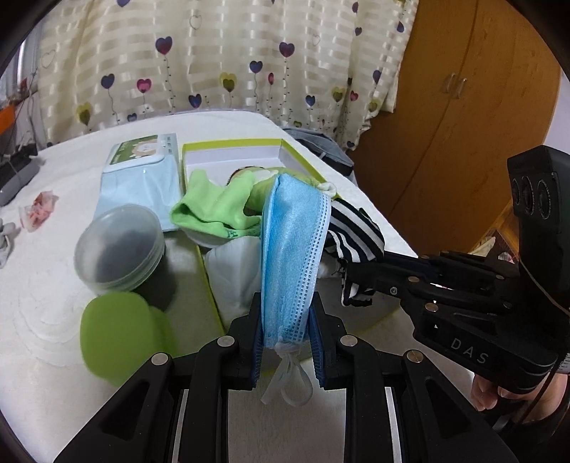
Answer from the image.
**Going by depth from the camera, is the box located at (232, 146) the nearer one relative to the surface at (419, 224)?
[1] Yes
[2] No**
[1] Yes

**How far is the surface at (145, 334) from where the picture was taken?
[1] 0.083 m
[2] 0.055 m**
[1] 0.083 m

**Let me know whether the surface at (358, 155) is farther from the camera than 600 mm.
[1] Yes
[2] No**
[1] Yes

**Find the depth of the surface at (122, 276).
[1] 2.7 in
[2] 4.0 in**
[2] 4.0 in

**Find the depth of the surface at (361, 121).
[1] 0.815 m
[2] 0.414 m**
[1] 0.815 m

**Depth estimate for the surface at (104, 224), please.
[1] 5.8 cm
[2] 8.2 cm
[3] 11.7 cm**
[3] 11.7 cm

